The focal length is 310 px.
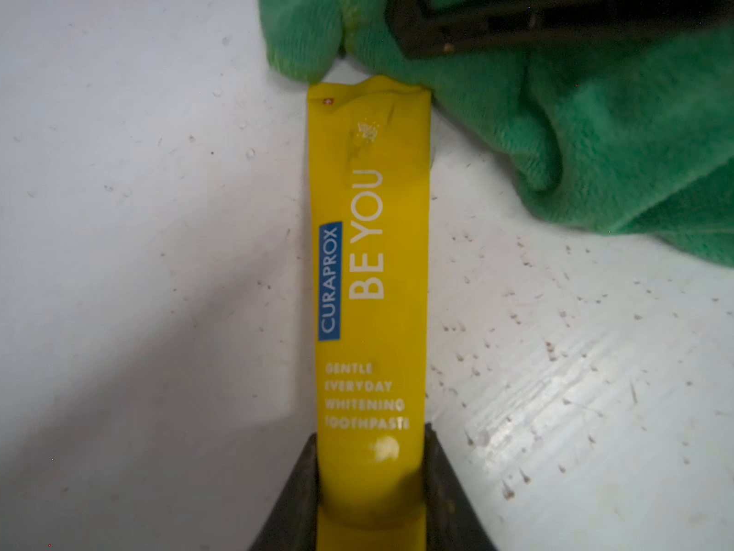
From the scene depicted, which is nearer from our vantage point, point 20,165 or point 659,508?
point 659,508

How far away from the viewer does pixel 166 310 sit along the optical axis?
0.343 feet

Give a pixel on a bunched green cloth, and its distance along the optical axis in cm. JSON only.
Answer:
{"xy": [620, 144], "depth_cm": 7.4}

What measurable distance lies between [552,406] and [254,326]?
0.312 ft

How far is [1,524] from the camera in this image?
101 millimetres

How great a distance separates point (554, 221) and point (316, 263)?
7.4cm

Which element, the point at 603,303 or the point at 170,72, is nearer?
the point at 603,303

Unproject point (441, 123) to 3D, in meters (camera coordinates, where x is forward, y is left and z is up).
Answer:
(0.105, -0.026, 0.049)

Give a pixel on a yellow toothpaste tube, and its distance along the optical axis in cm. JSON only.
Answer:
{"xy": [369, 285], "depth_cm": 8.8}

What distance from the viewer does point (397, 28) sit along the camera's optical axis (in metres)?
0.078

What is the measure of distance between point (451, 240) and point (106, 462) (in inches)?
5.14

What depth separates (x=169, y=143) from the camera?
0.368 feet

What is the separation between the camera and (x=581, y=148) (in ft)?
0.255

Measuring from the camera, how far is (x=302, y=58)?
103mm

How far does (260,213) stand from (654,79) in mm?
107

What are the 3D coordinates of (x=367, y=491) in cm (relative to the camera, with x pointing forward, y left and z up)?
(8.2, 0.0, -5.3)

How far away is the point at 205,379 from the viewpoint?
0.101 meters

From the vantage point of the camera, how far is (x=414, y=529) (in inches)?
3.33

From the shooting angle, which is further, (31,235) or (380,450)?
(31,235)
